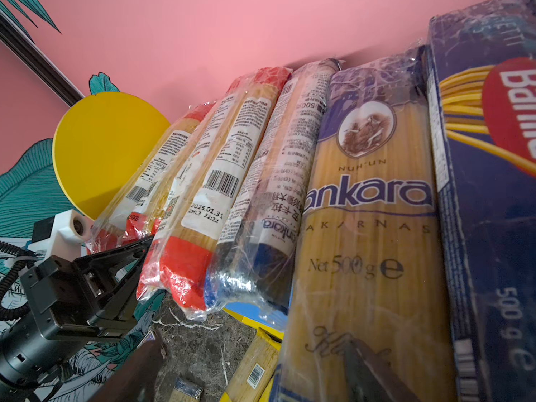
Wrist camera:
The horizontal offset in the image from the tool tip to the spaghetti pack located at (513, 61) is 135 mm right.
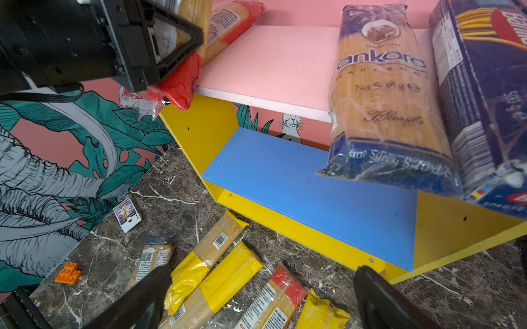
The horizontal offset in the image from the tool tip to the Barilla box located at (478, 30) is 179 mm right.
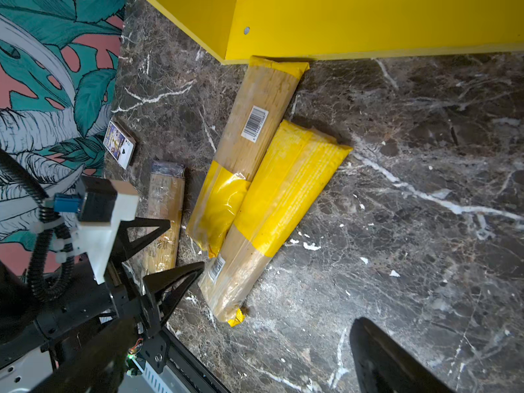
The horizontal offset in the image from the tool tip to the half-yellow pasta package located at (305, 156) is 72 mm right.
